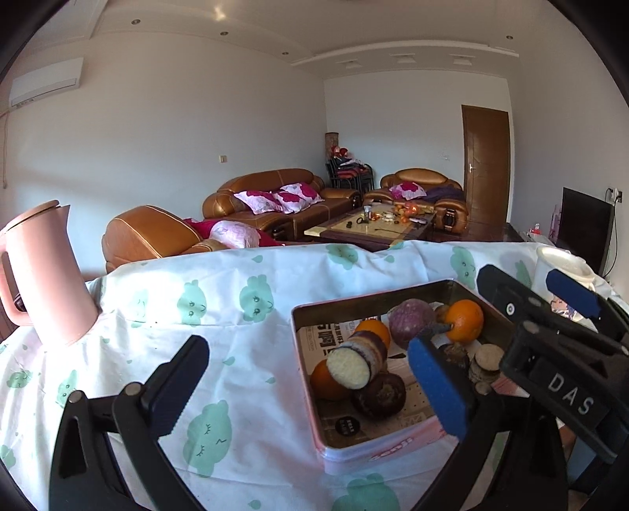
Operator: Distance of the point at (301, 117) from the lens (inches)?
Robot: Approximately 139.6 inches.
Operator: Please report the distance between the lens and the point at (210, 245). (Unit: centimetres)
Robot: About 110.7 centimetres.
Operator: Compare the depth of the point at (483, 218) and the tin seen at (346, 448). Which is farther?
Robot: The point at (483, 218) sits farther back.
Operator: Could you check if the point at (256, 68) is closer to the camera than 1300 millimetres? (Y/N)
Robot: N.
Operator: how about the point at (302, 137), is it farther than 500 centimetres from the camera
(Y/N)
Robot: N.
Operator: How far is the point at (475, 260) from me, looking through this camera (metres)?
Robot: Around 0.286 metres.
